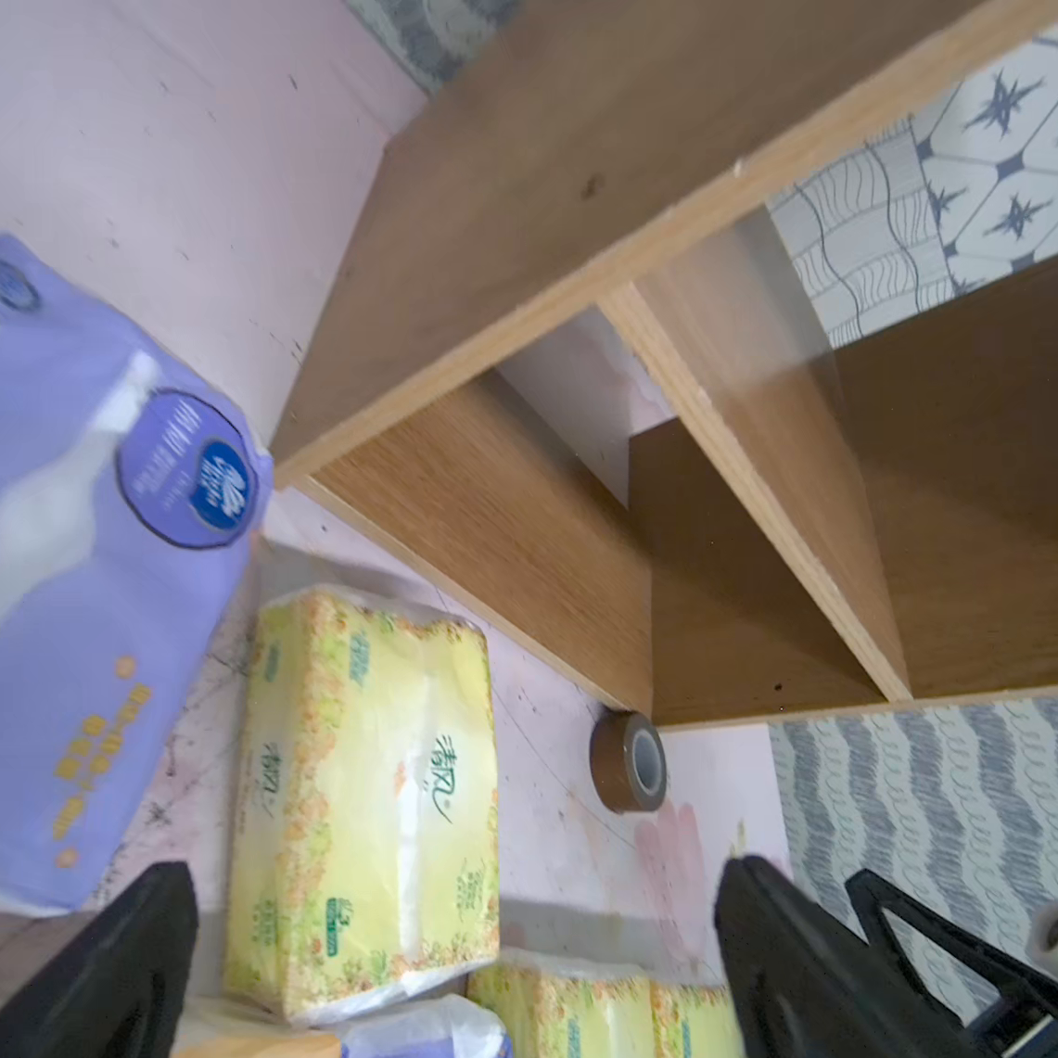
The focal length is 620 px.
Query: Centered and lined up on top of the yellow-green tissue box located at (x=366, y=809), would the brown tape roll extend past both ends of it?
Result: no
Query: Which should you avoid if you want the larger object, the brown tape roll or the yellow-green tissue box located at (x=366, y=809)?
Result: the brown tape roll
